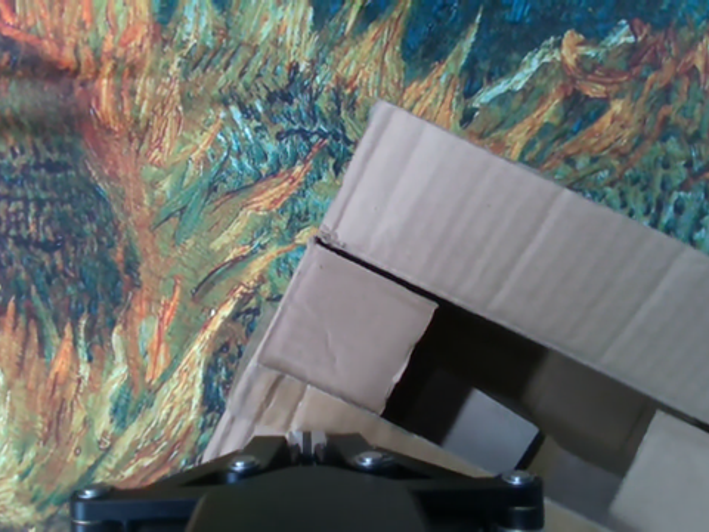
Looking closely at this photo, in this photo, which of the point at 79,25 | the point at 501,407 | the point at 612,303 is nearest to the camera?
the point at 612,303

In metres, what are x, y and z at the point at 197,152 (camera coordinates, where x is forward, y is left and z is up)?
(0.385, 0.092, 0.066)

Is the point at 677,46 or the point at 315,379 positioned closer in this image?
the point at 315,379

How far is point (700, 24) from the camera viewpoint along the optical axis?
1.246ft

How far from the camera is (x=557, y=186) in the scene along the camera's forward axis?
0.23m

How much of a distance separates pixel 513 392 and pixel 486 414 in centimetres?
5.4

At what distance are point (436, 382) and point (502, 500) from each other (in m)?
0.21

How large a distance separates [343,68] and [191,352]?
0.617ft

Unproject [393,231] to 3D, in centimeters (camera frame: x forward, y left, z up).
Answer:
(23.9, -1.4, 1.2)

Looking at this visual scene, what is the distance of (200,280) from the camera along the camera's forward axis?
1.281 feet

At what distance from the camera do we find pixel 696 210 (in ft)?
1.27

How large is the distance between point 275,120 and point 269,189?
40 millimetres

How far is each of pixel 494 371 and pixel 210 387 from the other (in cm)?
16.5

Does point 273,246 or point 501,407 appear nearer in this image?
point 501,407

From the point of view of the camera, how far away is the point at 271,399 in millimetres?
251

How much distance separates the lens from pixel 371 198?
23.6 centimetres

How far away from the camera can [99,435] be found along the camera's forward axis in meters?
0.40

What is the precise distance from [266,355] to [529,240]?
0.340 ft

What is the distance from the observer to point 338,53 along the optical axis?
1.249ft

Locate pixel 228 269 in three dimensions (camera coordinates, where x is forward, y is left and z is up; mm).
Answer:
(390, 75, -2)

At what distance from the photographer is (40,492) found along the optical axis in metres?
0.40

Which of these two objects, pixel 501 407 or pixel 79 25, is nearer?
pixel 501 407

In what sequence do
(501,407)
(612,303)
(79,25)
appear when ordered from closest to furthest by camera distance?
(612,303), (501,407), (79,25)
